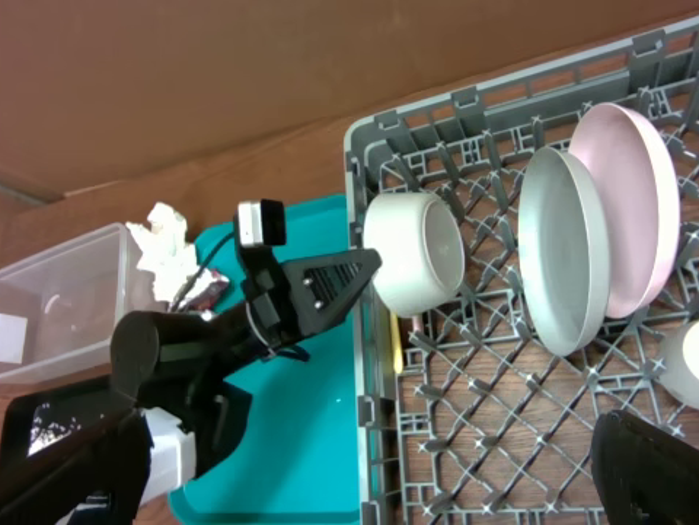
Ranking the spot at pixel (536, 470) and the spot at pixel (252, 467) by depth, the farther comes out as the spot at pixel (252, 467).
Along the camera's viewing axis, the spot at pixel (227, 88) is 68.3 centimetres out.
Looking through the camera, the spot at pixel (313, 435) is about 57.9 centimetres away.
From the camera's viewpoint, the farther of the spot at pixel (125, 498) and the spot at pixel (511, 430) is the spot at pixel (511, 430).
